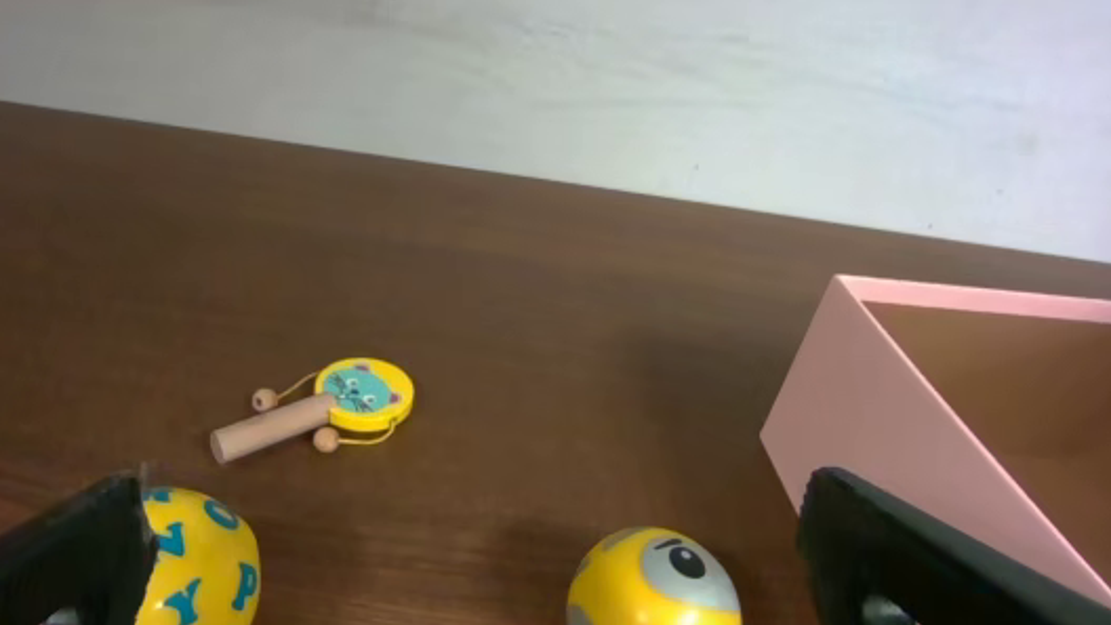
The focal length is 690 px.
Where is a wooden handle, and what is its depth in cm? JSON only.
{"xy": [257, 432], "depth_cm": 30.5}
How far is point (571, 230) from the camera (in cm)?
54.8
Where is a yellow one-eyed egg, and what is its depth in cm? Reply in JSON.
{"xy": [651, 592], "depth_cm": 21.6}
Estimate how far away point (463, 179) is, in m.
0.604
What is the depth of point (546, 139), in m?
0.606
